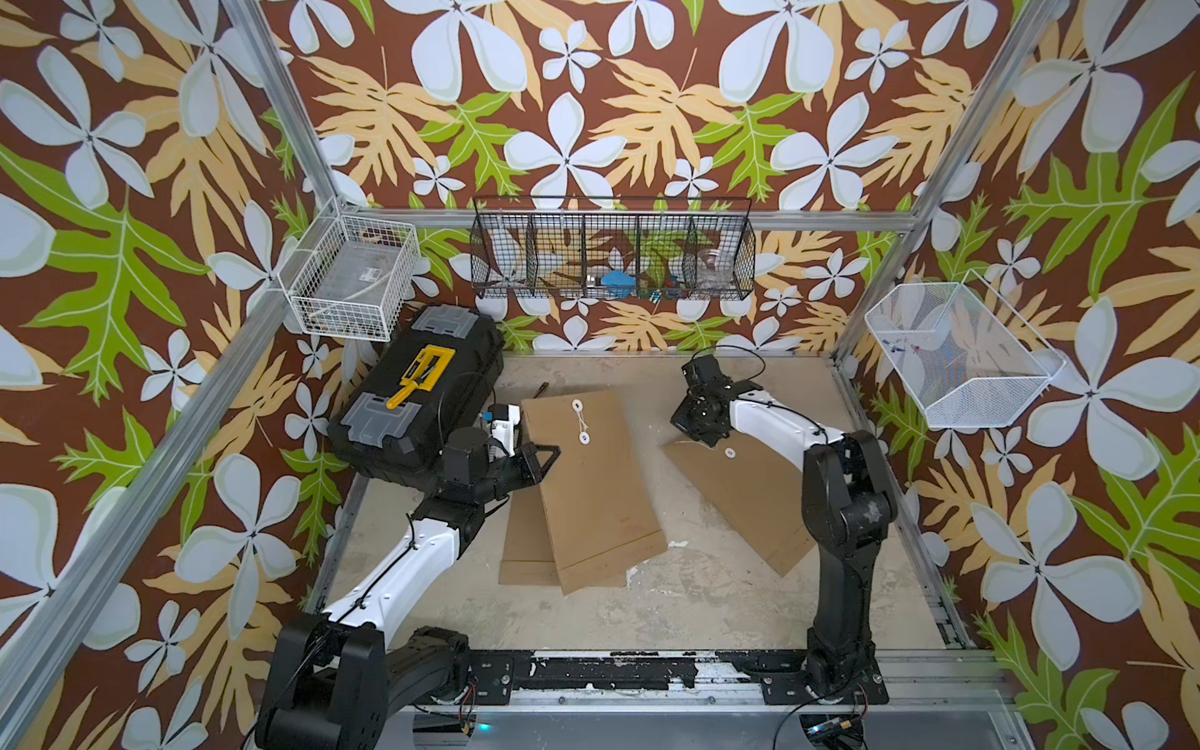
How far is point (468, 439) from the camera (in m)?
0.655
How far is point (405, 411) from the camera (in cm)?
88.4
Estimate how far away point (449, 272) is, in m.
1.074
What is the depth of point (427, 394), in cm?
92.2
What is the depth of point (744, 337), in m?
1.237
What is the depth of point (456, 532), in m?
0.594
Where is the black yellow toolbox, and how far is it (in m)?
(388, 429), 0.857 m
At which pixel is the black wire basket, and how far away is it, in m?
(558, 262), 1.010 m
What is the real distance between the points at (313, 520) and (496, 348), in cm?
51.5
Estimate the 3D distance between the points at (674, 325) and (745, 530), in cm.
54.2
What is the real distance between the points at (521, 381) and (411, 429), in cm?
37.6
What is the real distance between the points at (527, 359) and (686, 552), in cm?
64.3
